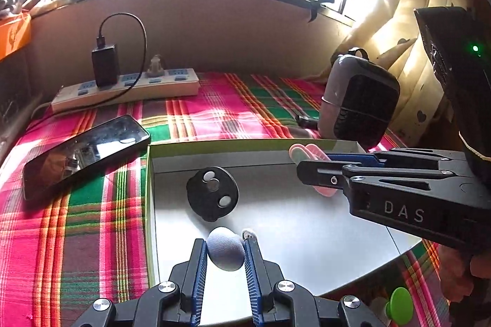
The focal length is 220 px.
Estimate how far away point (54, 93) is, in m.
0.360
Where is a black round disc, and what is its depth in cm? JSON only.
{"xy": [212, 193], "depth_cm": 17.3}
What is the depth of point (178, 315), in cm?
6.6
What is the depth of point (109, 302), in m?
0.064
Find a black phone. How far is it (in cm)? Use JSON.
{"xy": [84, 155], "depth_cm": 19.7}
